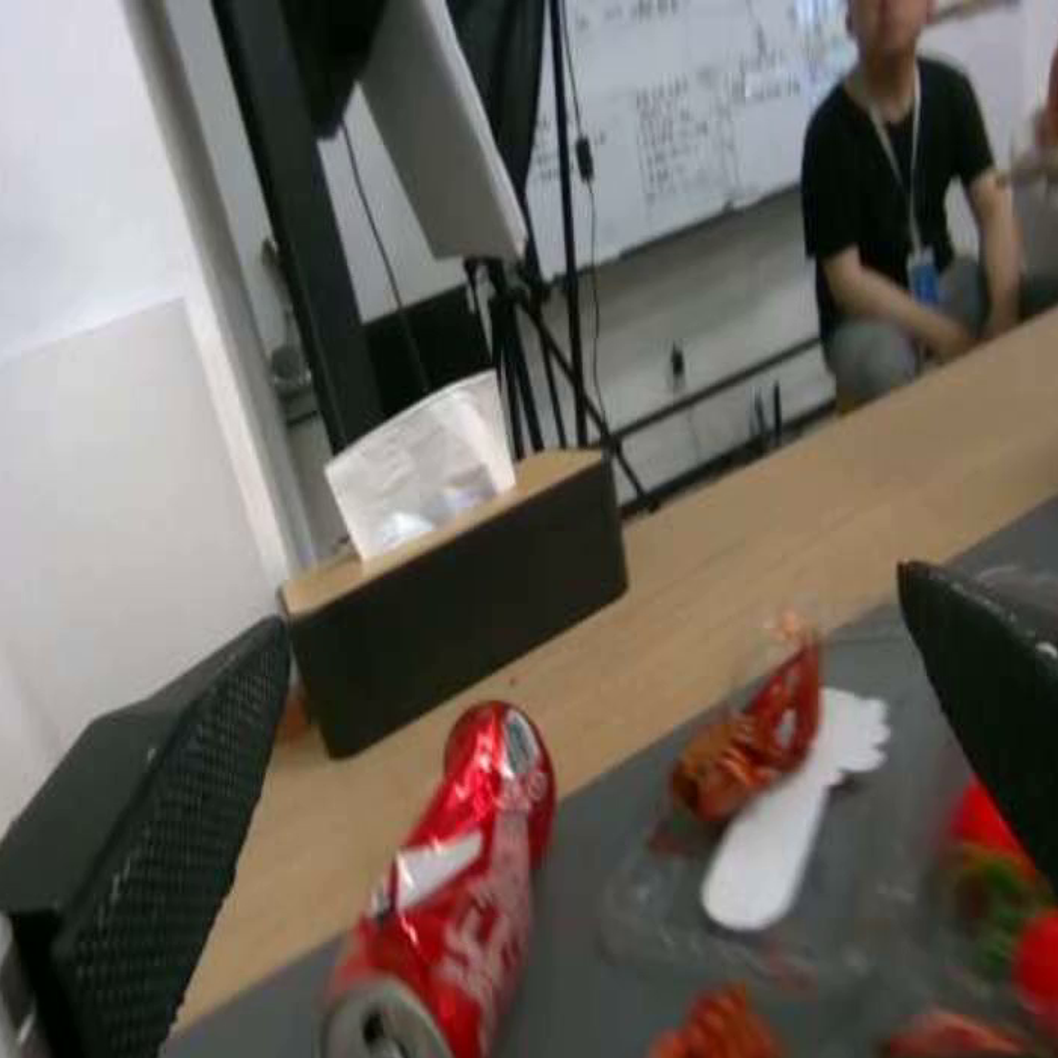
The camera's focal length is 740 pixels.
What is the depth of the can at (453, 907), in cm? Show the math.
Actual size ≈ 5.5 cm
Edges: (381, 884), (529, 932)
Size in pixels = sqrt((529 - 381)^2 + (932 - 884)^2) = 156 px
Distance = focal length * actual size / size in pixels = 740 * 5.5 / 156 = 26.1 cm
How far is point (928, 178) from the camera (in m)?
1.83
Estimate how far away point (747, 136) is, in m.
2.55
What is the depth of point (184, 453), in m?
0.49
